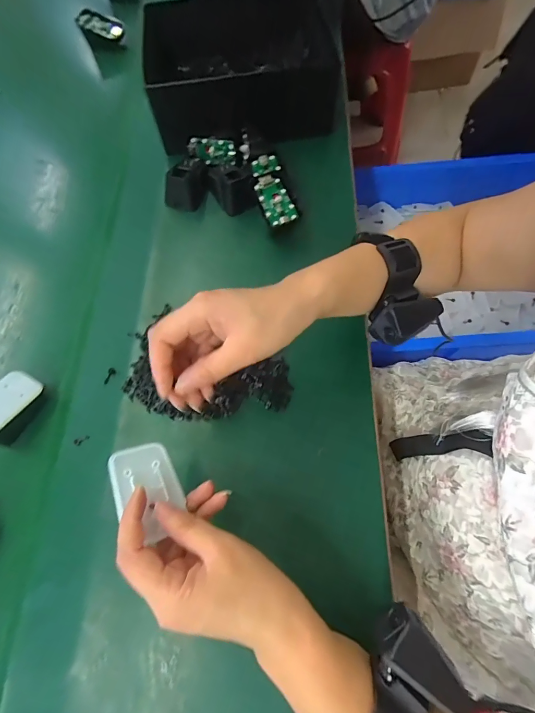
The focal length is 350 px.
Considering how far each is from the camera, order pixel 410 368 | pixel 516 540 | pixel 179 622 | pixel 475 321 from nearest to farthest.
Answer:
1. pixel 179 622
2. pixel 516 540
3. pixel 410 368
4. pixel 475 321

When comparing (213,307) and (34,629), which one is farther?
(34,629)

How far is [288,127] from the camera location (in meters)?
0.453

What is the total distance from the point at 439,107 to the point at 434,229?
1549 millimetres

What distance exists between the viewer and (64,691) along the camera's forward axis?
0.265 metres

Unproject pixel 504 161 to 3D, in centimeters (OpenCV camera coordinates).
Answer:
(43.8, -36.0, 65.2)

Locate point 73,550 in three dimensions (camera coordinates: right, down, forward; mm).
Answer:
(-163, 162, 295)

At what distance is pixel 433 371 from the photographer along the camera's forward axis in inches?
18.30

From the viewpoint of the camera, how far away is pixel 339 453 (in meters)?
0.323

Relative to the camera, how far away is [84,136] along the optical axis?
1428 millimetres

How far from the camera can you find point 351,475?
0.314 metres

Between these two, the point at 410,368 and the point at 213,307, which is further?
the point at 410,368

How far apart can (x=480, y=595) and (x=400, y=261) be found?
29.8cm

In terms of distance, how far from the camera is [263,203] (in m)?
0.395

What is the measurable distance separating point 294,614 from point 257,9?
66.1 centimetres

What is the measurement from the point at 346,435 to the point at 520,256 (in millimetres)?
202

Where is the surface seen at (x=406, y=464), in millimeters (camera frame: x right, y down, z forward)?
(162, 126, 410)

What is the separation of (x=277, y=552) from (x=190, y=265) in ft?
1.014

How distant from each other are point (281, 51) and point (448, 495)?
1.999ft

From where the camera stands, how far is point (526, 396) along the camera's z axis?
0.233 m

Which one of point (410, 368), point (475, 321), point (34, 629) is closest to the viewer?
point (34, 629)

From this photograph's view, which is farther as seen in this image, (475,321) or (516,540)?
(475,321)

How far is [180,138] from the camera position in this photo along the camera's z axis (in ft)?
1.431
